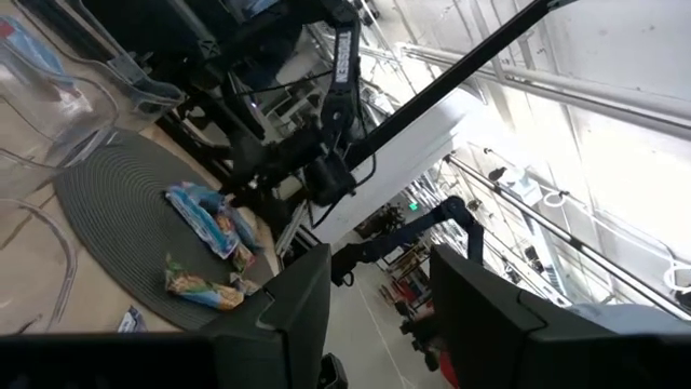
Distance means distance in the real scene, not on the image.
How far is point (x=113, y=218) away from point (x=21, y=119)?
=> 4.3 in
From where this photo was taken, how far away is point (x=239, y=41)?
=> 24.0 in
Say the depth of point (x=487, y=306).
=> 2.7 in
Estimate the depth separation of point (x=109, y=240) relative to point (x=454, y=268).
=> 8.2 in
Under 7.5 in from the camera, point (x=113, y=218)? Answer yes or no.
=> no
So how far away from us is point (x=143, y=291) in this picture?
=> 11.4 in
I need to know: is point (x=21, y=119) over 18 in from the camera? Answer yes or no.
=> no
